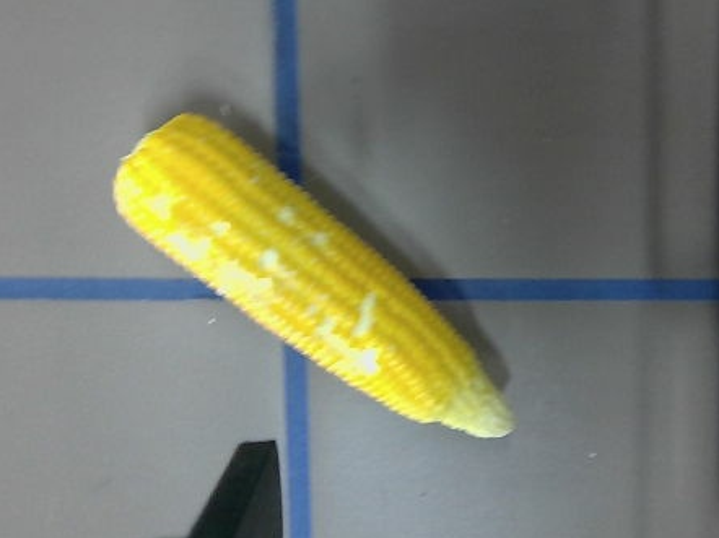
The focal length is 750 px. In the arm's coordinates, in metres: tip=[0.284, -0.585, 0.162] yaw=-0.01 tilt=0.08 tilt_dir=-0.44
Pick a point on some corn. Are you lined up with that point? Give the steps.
Corn: at (197, 192)
Going straight down, the gripper lands at: (449, 260)
Offset right in the image ≈ -0.091 m
Offset up in the image ≈ 0.041 m
Image right, in the arm's axes = (cos(yaw), sin(yaw)) = (cos(-0.01), sin(-0.01)) = (1.000, -0.010)
Image up, in the arm's axes = (-sin(yaw), cos(yaw)) = (0.010, 1.000)
Move = offset right × image right + offset up × image up = -0.091 × (1.000, -0.010) + 0.041 × (0.010, 1.000) = (-0.091, 0.042) m
Goal = tip + move = (0.284, -0.585) + (-0.091, 0.042) = (0.193, -0.543) m
Length of the move = √((-0.091)² + 0.042²) = 0.100 m
Lined up (within 0.02 m)? 0.100 ≥ 0.02, so no
